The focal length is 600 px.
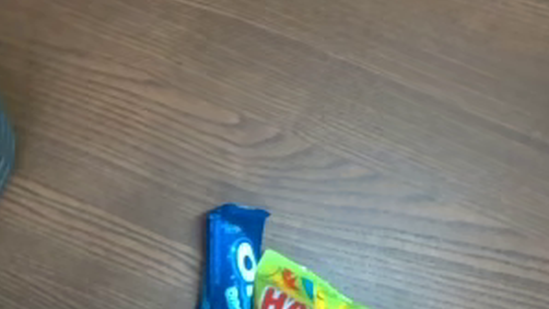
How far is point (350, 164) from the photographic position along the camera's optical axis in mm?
533

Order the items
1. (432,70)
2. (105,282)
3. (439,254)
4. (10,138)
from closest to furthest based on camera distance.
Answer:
(10,138) < (105,282) < (439,254) < (432,70)

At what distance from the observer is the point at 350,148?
1.760ft

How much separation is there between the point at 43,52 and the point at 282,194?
24.4cm

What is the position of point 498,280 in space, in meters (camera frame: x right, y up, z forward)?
(0.195, -0.110, 0.523)

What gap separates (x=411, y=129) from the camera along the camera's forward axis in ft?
1.802

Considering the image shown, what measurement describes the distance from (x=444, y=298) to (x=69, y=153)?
34.2 cm

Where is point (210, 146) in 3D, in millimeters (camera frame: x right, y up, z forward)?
(-55, 7, 520)

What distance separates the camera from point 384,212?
0.525 meters

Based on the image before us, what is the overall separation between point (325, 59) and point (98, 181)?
230mm

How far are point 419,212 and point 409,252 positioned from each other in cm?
3.7

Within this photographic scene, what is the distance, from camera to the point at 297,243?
1.666 feet

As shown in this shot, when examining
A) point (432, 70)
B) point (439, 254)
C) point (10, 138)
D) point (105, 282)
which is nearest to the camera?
point (10, 138)

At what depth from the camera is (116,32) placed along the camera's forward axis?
53.6 centimetres

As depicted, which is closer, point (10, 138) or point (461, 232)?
point (10, 138)

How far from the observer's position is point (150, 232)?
49.3cm

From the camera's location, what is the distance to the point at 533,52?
1.932ft

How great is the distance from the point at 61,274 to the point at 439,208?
0.325 metres

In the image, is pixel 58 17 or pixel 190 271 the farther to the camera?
pixel 58 17

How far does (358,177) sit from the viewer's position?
0.530 metres

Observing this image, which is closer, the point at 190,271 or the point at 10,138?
the point at 10,138

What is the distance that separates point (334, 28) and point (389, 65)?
63 mm

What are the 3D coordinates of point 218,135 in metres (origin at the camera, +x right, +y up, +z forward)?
(-0.049, 0.017, 0.523)
